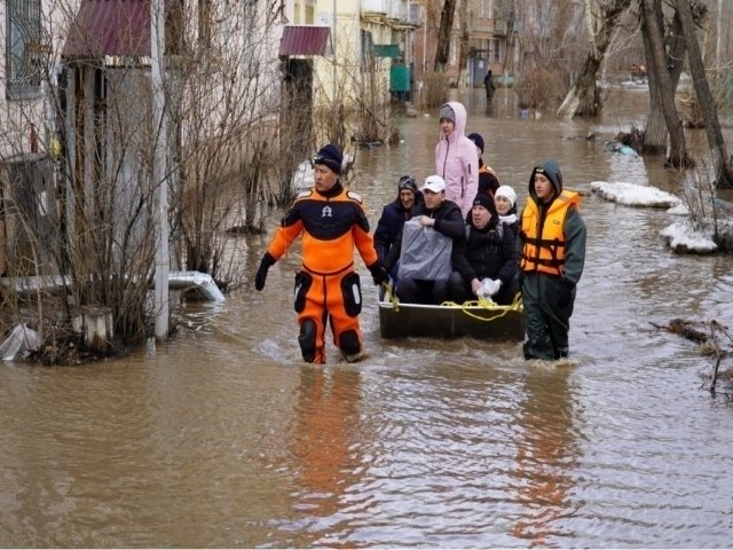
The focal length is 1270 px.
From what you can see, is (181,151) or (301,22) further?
(301,22)

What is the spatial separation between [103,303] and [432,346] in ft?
8.29

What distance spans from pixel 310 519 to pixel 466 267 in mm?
4478

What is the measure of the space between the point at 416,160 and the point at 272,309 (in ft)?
52.4

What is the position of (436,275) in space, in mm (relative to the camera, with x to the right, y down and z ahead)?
(563, 5, 10164)

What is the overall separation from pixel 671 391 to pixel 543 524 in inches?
118

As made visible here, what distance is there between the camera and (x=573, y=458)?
7016mm

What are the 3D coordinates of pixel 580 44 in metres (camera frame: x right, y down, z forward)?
(9.92, -10.72, 59.09)

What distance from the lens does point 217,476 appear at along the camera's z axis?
652 cm

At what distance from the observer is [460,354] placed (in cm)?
967

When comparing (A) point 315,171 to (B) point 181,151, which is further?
(B) point 181,151

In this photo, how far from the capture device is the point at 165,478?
6.46 metres

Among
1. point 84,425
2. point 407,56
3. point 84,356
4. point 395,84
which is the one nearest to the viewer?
point 84,425

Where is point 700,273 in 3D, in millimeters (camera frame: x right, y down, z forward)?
(3581, -18, 13648)

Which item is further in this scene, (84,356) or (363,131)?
(363,131)

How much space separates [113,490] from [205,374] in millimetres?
2600

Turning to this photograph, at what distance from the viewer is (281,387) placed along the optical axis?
848 centimetres

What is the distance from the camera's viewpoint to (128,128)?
9.11m

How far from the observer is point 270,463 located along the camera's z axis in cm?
676

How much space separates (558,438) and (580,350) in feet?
8.56

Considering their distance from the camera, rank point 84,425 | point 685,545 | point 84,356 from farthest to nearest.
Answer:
1. point 84,356
2. point 84,425
3. point 685,545

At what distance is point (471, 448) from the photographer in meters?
7.16

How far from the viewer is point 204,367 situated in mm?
9039
